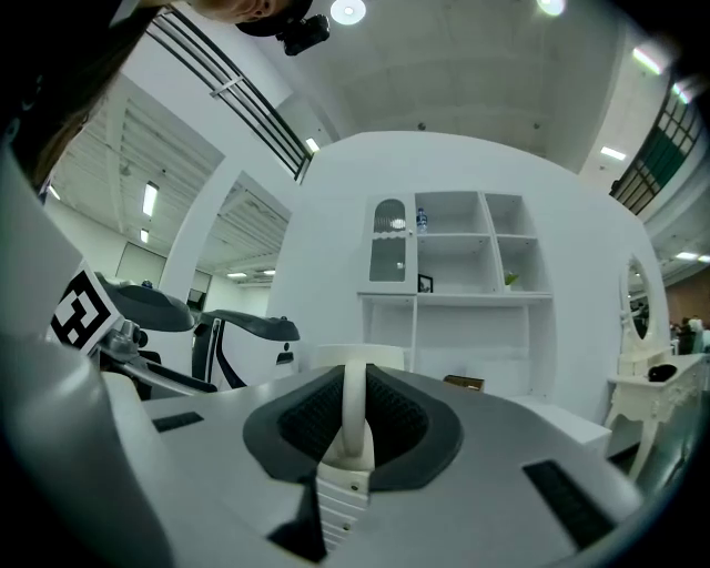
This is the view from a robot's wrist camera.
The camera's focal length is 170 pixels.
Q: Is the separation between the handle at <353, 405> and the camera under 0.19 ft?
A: No
